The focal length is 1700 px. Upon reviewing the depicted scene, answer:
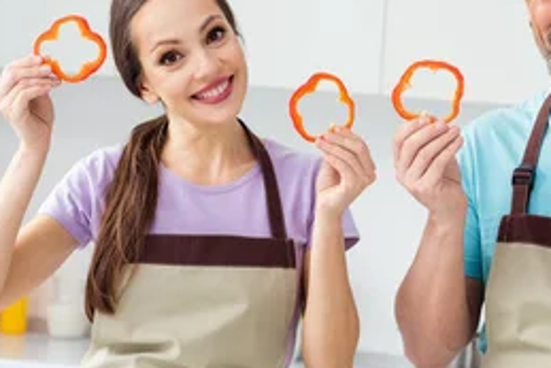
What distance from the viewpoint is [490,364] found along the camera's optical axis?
2.39m

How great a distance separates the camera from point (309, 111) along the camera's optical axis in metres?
4.28

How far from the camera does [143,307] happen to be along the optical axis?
2.50 meters

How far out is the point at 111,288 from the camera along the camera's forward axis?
2.50m

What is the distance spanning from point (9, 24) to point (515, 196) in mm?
1981

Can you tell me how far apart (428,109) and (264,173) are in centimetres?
150

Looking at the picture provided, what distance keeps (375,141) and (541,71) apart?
25.8 inches

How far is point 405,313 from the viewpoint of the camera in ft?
7.86

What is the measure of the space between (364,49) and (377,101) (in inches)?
15.6

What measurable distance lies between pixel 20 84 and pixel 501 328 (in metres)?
0.75

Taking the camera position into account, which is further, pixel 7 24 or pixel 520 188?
pixel 7 24

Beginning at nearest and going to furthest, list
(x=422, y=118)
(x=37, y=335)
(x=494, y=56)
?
1. (x=422, y=118)
2. (x=494, y=56)
3. (x=37, y=335)

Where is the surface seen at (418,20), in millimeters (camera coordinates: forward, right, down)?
(3788, 317, -365)

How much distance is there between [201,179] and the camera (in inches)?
101

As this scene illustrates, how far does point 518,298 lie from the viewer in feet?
7.79

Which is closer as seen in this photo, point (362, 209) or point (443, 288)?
point (443, 288)

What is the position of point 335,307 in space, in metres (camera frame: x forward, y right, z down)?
(2.40, 0.08, 0.17)

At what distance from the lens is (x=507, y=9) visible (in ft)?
12.2

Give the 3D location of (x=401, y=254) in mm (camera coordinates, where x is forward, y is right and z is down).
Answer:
(4228, 312, 175)

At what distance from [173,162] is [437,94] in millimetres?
1275

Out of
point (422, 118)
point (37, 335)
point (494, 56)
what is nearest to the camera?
point (422, 118)

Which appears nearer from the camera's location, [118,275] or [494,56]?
[118,275]

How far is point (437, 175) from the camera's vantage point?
2.27 metres
